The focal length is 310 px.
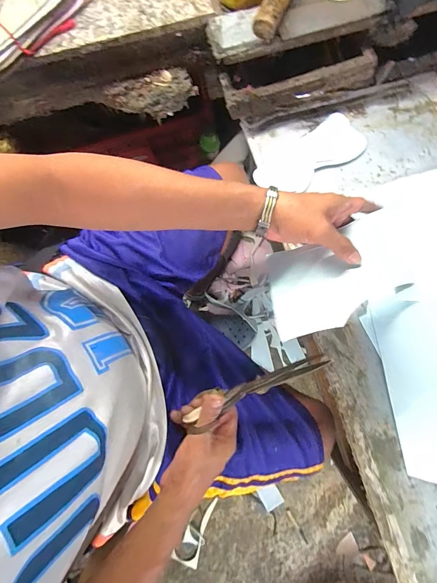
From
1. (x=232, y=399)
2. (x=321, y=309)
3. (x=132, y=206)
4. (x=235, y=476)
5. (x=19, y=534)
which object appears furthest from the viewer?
(x=235, y=476)

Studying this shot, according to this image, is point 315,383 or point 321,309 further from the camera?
point 315,383

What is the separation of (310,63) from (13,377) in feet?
2.34

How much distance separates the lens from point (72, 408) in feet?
1.16

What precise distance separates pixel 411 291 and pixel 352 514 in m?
0.75

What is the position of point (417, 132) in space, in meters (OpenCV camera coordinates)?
(0.423, -0.341, 0.564)

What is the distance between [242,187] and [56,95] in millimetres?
453

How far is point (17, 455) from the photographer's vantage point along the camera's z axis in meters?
0.31

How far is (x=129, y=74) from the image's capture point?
1.723 ft

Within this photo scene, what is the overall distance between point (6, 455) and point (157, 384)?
0.762 ft

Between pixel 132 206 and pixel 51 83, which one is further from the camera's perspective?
pixel 51 83

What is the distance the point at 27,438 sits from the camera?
31.9 centimetres

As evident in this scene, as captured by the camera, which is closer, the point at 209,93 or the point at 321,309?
the point at 321,309

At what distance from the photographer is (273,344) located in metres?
1.01

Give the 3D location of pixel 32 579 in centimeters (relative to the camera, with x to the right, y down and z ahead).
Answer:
(-12.6, 19.3, 28.0)

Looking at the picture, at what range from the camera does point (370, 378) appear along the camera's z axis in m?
0.55

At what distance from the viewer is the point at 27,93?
53.1cm

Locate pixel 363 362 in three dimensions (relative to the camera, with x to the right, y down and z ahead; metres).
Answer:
(0.261, 0.114, 0.557)

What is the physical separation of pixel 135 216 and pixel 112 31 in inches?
13.89

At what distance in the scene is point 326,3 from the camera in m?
0.46

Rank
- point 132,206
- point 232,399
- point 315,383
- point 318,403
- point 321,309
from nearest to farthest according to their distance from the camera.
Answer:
point 132,206, point 321,309, point 232,399, point 318,403, point 315,383

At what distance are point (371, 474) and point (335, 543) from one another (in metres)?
0.60

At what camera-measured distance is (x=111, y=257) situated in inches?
19.93
